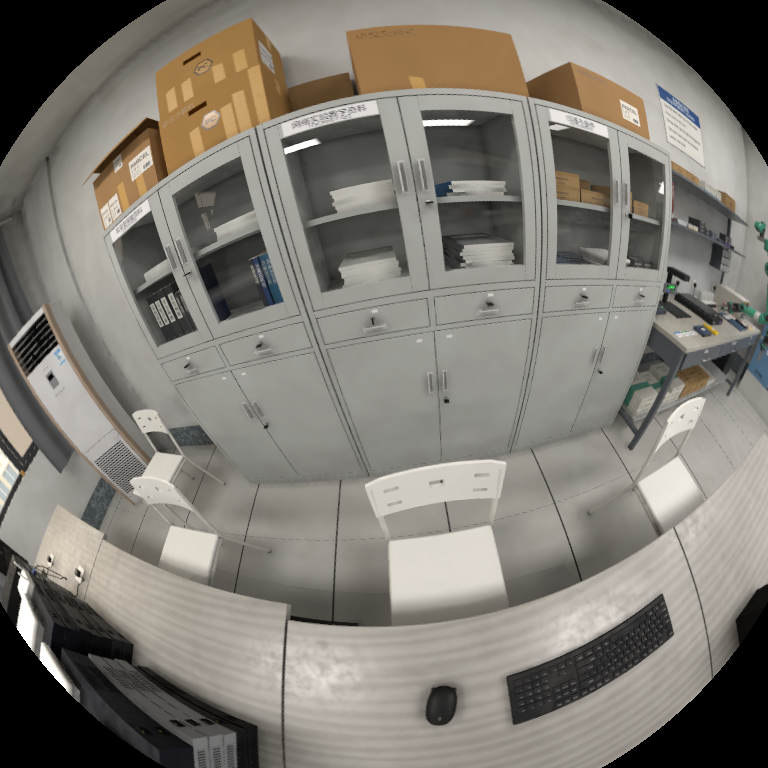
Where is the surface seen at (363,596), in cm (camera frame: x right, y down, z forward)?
(-10.1, 104.8, 101.9)

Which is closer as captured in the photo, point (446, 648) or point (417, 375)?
point (446, 648)

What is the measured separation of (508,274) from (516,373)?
0.479 m

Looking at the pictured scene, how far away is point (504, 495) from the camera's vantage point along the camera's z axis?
4.315 ft

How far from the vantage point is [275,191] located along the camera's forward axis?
647mm

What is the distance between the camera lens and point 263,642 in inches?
14.89

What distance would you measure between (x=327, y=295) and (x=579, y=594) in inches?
45.56

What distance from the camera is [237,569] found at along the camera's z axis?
115.7cm

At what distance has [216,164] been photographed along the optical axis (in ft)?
1.791

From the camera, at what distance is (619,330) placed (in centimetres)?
97.4

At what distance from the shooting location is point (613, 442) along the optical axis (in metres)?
1.337

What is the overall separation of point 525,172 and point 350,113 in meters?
0.595

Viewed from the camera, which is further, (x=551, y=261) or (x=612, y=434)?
(x=612, y=434)

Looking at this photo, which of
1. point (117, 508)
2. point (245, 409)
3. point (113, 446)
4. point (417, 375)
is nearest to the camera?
point (417, 375)

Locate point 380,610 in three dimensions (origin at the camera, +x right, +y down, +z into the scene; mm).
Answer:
(-17, 1084, 950)

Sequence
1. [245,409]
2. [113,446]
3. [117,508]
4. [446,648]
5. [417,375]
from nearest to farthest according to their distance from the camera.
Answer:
[446,648], [417,375], [245,409], [113,446], [117,508]

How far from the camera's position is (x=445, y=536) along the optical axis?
821mm

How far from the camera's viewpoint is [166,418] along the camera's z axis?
1874 millimetres

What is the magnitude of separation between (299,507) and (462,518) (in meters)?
0.979

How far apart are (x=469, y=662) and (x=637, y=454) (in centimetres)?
180.6

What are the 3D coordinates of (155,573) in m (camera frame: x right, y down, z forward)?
(-0.779, 0.646, 0.496)

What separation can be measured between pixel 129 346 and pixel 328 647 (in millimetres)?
2306
